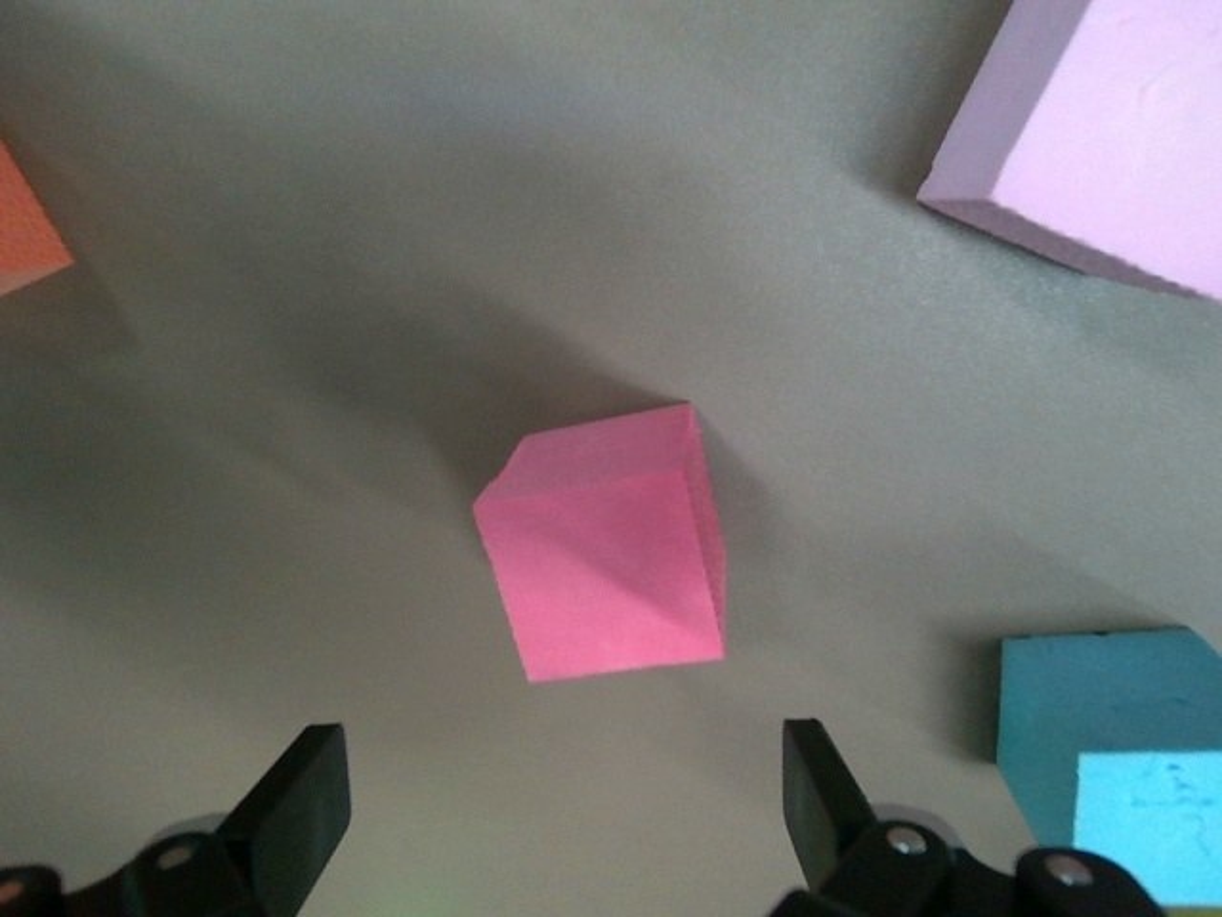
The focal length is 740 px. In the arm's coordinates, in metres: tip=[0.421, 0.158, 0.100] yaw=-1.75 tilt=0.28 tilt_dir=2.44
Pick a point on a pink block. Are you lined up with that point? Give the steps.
Pink block: pixel (600, 530)
Where the gripper would land: (596, 620)
Offset right in the picture ≈ 0.001 m
Offset up in the picture ≈ 0.028 m
Picture right, in the arm's axes = (cos(yaw), sin(yaw)) = (cos(-1.75), sin(-1.75)) = (-0.178, -0.984)
Picture up, in the arm's axes = (-sin(yaw), cos(yaw)) = (0.984, -0.178)
Move = offset right × picture right + offset up × picture up = 0.001 × (-0.178, -0.984) + 0.028 × (0.984, -0.178) = (0.027, -0.006) m
Target = tip + move = (0.421, 0.158) + (0.027, -0.006) = (0.448, 0.152) m
Distance to move = √(0.027² + (-0.006)²) = 0.028 m
Lined up (within 0.02 m)? 0.028 ≥ 0.02, so no
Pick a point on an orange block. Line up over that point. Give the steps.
Orange block: pixel (31, 247)
Where the gripper would land: (596, 620)
Offset right in the picture ≈ -0.191 m
Offset up in the picture ≈ 0.097 m
Picture right, in the arm's axes = (cos(yaw), sin(yaw)) = (cos(-1.75), sin(-1.75)) = (-0.178, -0.984)
Picture up, in the arm's axes = (-sin(yaw), cos(yaw)) = (0.984, -0.178)
Move = offset right × picture right + offset up × picture up = -0.191 × (-0.178, -0.984) + 0.097 × (0.984, -0.178) = (0.129, 0.171) m
Target = tip + move = (0.421, 0.158) + (0.129, 0.171) = (0.550, 0.329) m
Distance to move = √(0.129² + 0.171²) = 0.214 m
Lined up before the move (within 0.02 m)? 0.214 ≥ 0.02, so no
